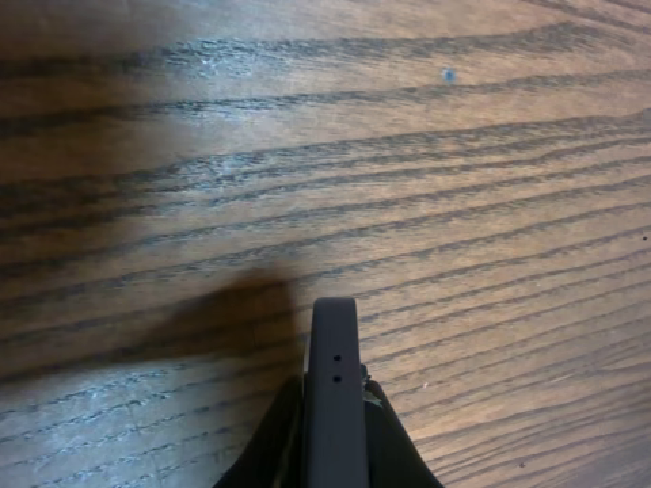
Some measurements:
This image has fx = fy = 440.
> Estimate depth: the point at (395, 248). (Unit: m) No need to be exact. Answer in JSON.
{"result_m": 0.11}
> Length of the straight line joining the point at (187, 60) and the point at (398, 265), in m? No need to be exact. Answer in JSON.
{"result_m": 0.07}
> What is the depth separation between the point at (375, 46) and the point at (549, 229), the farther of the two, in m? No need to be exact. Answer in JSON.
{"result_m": 0.04}
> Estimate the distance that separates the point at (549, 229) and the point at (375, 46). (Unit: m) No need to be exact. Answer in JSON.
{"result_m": 0.08}
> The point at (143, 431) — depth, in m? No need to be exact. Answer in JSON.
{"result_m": 0.10}
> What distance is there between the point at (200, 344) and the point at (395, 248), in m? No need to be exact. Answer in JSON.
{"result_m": 0.05}
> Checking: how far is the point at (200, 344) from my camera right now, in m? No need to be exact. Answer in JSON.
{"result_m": 0.10}
